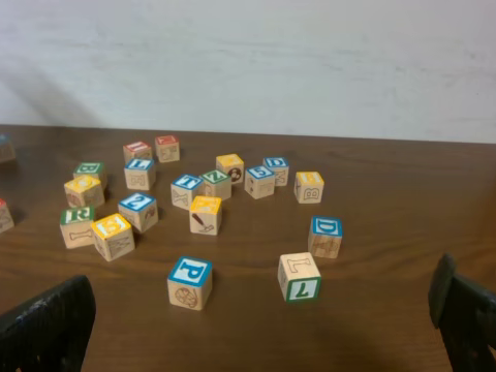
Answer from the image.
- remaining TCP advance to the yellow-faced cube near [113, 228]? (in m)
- About 0.201 m.
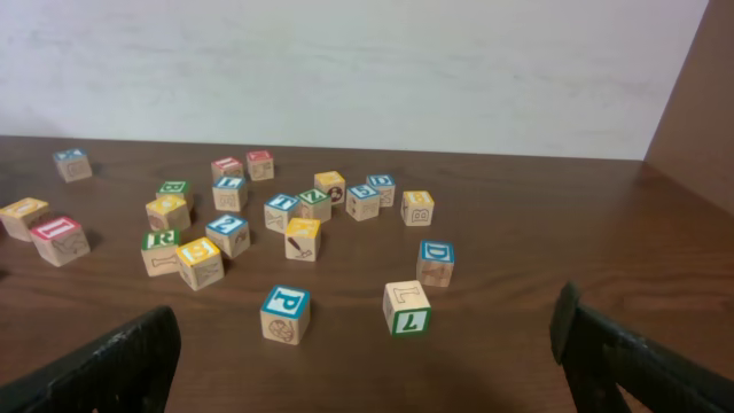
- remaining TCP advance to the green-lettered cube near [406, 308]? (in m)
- About 0.155 m.
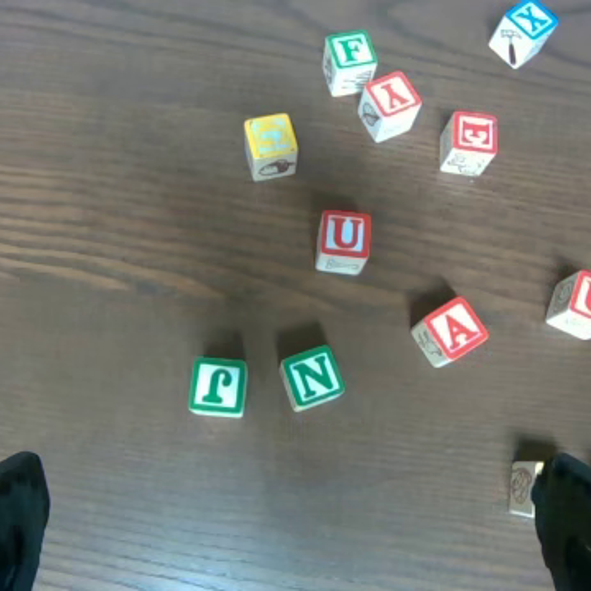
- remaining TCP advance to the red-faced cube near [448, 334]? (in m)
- About 0.203 m.
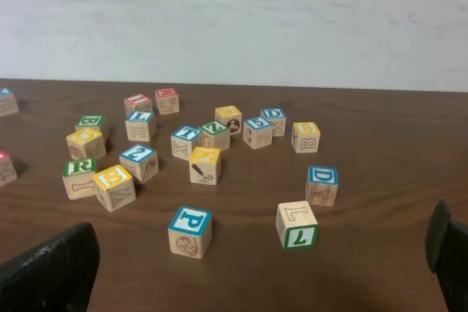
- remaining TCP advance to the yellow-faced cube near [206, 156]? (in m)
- About 0.248 m.
